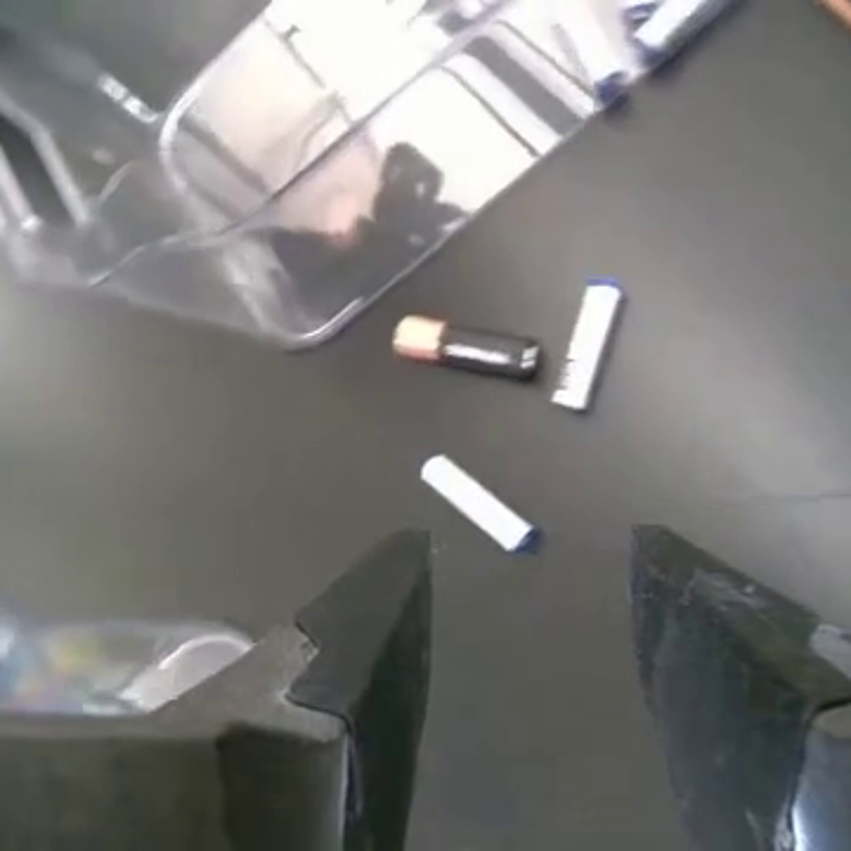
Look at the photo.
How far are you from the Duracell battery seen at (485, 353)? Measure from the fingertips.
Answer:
157 millimeters
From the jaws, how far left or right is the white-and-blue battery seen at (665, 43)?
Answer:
63 millimeters right
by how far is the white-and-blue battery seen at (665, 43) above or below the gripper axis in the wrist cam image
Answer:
88 millimeters up
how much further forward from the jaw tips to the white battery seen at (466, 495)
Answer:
134 millimeters
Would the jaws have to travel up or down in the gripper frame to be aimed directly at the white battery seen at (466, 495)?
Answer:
down
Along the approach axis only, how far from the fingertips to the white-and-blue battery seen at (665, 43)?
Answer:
194 millimeters
